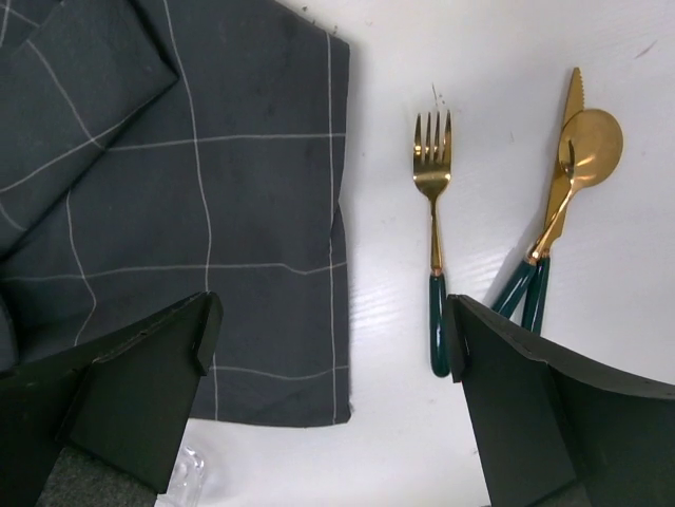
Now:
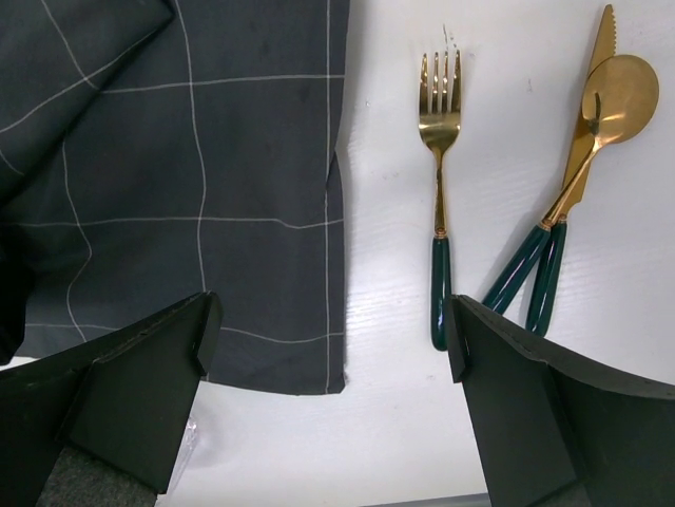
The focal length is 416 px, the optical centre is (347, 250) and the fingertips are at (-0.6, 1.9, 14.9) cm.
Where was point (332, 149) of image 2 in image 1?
[336, 200]
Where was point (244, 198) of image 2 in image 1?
[250, 245]
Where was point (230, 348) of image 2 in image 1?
[238, 387]
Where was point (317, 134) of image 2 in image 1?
[321, 187]
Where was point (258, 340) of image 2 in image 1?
[266, 378]
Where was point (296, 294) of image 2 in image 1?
[303, 333]
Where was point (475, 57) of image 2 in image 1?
[462, 114]
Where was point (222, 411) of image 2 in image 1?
[230, 448]
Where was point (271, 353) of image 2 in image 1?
[279, 389]
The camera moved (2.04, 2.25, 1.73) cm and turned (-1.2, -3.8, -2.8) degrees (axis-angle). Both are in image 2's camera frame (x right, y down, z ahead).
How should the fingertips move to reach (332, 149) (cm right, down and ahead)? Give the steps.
Match in image 1: (336, 200)
Lens distortion: small
With the camera's turn undone = (336, 200) rotated by (1.2, 3.8, 2.8) degrees = (366, 191)
Disparity in y = 191 - 149 = 42 px
Pixels from centre = 191 - 250 = -59 px
Depth = (focal length * move down - pixels from centre * move ahead) / disparity = (416 * 2.25 - (-59) * 1.73) / 42 = (936 - (-102.07)) / 42 = 1038.07 / 42 = 24.7 cm
Right of the camera = (x - centre x) * depth / focal length = (332 - 347) * 24.7 / 416 = -0.9 cm
Down from the camera = (y - centre y) * depth / focal length = (149 - 250) * 24.7 / 416 = -6.0 cm
From the fingertips = (right, down, depth) - fingertips = (-0.9, -6.0, 24.7) - (-0.6, 1.9, 14.9) = (-0.3, -7.9, 9.8) cm
Between the fingers? no
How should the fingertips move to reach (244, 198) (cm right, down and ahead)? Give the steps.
Match in image 1: (250, 245)
Lens distortion: small
With the camera's turn undone = (250, 245) rotated by (1.2, 3.8, 2.8) degrees = (279, 232)
Disparity in x = 279 - 244 = 35 px
Pixels from centre = 279 - 347 = -68 px
Depth = (focal length * move right - pixels from centre * move ahead) / disparity = (416 * 2.04 - (-68) * 1.73) / 35 = (848.64 - (-117.64)) / 35 = 966.28 / 35 = 27.6 cm
Right of the camera = (x - centre x) * depth / focal length = (244 - 347) * 27.6 / 416 = -6.8 cm
Down from the camera = (y - centre y) * depth / focal length = (198 - 250) * 27.6 / 416 = -3.5 cm
From the fingertips = (right, down, depth) - fingertips = (-6.8, -3.5, 27.6) - (-0.6, 1.9, 14.9) = (-6.2, -5.4, 12.7) cm
Between the fingers? no
